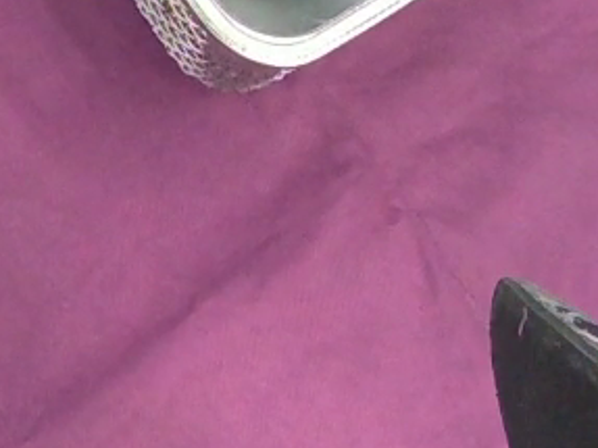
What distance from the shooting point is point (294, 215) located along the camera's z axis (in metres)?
0.330

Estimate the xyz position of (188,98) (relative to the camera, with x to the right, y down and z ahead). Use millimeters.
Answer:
(-41, -46, 325)

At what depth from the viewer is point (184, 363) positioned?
31.2 cm

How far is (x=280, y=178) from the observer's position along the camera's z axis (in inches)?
13.03

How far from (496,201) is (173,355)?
138 mm

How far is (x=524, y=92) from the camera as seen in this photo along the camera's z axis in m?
0.365

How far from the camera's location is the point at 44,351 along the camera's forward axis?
29.9 cm

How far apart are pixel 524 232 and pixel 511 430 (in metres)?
0.224

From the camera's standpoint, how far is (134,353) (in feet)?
1.009

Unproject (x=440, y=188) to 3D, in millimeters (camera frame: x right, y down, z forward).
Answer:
(53, -14, 349)

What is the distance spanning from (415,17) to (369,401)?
0.149 metres

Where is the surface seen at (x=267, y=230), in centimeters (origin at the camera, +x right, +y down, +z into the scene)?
(-1.2, 0.2, 32.7)

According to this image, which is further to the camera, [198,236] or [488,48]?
[488,48]

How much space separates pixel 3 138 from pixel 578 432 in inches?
9.49

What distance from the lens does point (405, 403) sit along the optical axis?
0.333 metres

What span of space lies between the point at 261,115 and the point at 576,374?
23.1 centimetres

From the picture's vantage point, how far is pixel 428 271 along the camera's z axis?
0.342m

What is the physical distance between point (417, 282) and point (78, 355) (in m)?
0.127

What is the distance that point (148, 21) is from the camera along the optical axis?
0.325 meters
